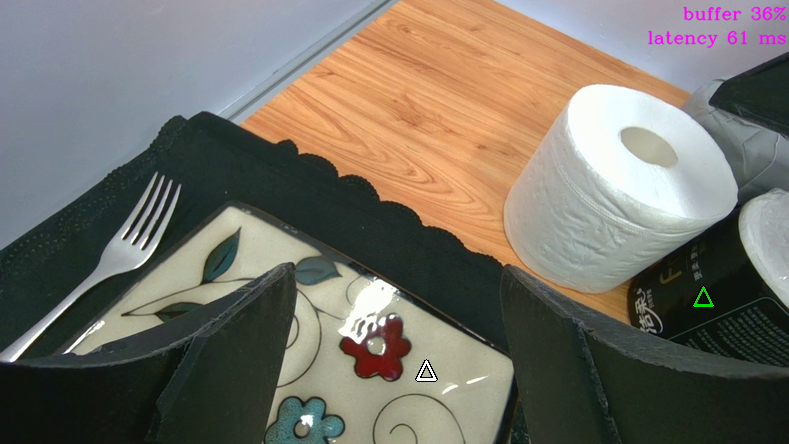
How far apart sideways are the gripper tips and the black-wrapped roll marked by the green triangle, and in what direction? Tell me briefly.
That's 181 millimeters right.
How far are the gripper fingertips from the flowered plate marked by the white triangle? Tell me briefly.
Around 100 millimeters, I'd say.
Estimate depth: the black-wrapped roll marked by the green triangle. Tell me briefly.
Its depth is about 235 millimeters.
